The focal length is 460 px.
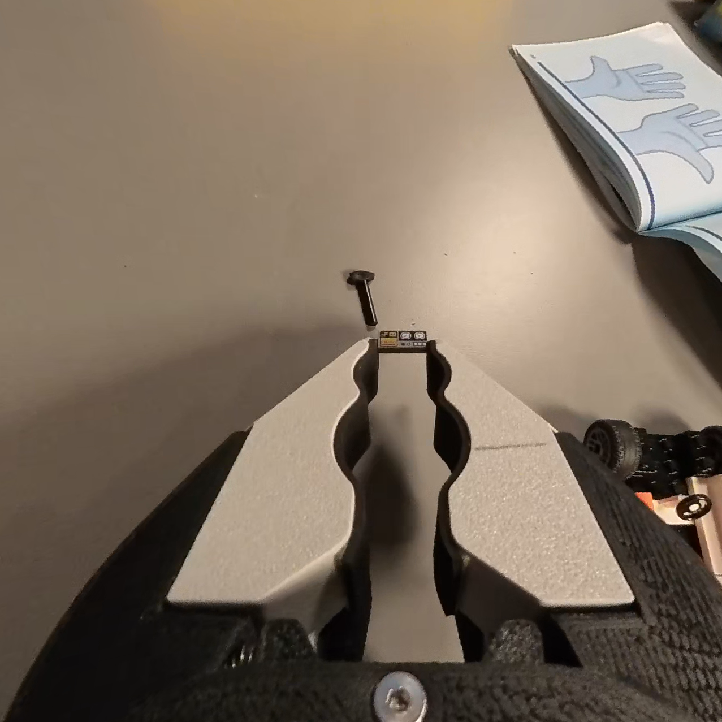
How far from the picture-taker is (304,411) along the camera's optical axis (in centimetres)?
10.3

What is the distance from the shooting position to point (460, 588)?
0.069 meters

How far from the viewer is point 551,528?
0.070m

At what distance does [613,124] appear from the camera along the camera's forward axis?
0.216 meters

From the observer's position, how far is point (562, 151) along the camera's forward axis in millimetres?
228

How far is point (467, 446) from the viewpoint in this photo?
9.0cm

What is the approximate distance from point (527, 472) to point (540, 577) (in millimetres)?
22

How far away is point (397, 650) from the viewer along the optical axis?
13.0cm

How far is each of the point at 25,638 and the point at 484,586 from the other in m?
0.131

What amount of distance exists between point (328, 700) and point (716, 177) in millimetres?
265

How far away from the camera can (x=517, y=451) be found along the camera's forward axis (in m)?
0.087

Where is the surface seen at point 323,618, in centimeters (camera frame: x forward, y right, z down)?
(7.2, -0.6, 4.2)

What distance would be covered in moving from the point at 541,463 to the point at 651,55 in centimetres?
29.1

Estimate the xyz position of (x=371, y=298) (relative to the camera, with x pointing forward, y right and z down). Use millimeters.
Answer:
(182, 5, -24)

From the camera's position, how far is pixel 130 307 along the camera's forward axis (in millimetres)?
173

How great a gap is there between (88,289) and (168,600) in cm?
14.2

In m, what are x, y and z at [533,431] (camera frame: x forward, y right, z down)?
(0.092, 0.037, 0.015)
